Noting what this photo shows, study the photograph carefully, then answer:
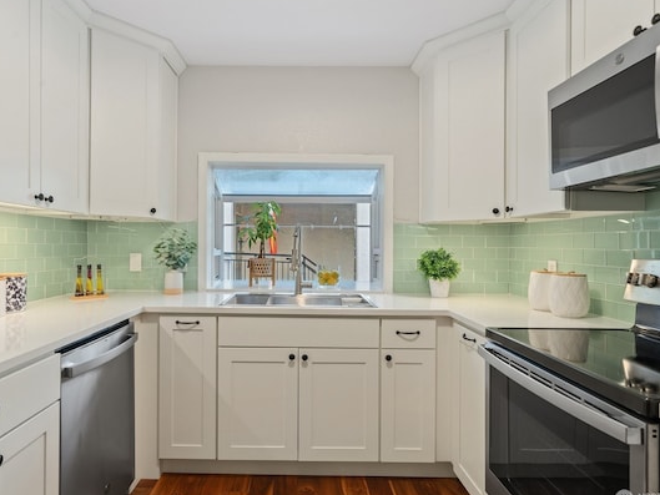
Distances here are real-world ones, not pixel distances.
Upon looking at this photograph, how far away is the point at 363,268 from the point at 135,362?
1.66 m

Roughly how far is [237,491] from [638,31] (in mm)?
2449

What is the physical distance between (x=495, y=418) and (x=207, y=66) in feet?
8.43

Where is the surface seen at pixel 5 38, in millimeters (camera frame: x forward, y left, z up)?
(1556, 1218, 786)

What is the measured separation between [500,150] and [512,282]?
92 centimetres

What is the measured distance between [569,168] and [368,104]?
154 centimetres

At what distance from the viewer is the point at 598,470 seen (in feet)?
3.53

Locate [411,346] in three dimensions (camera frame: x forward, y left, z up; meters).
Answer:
(2.21, -0.41, -0.51)

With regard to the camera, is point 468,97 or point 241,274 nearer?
point 468,97

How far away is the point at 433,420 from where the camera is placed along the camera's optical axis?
7.27ft

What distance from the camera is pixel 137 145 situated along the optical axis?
2350mm

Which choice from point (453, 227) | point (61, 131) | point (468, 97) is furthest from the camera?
point (453, 227)

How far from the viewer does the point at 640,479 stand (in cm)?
93

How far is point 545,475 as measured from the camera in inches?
50.6

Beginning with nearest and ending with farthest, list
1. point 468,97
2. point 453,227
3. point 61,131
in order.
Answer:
point 61,131, point 468,97, point 453,227

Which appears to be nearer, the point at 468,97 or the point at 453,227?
the point at 468,97

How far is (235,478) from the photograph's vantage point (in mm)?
2217

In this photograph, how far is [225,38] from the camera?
7.94 ft

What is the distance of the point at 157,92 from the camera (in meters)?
2.39

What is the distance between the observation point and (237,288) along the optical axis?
2.91 meters

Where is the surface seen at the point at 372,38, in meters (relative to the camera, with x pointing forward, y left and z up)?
(2.45, -0.23, 1.18)

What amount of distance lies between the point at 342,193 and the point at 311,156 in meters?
0.46

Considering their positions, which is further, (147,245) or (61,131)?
(147,245)
